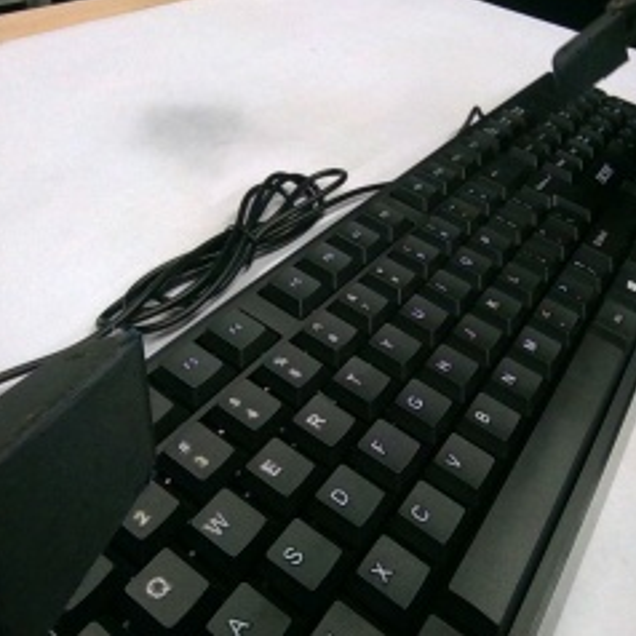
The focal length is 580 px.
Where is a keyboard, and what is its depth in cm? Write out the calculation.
Location: (394, 396)
Edges: (210, 314), (600, 470)
Span in pixels = √((600 - 210)² + (470 - 314)²) = 420 px
Real span ≈ 13.1 cm
Distance = focal length · real span / span in pixels = 580 · 13.1 / 420 = 18.1 cm
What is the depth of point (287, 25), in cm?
43.6
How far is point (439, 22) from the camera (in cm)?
48.7
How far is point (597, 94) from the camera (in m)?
0.38
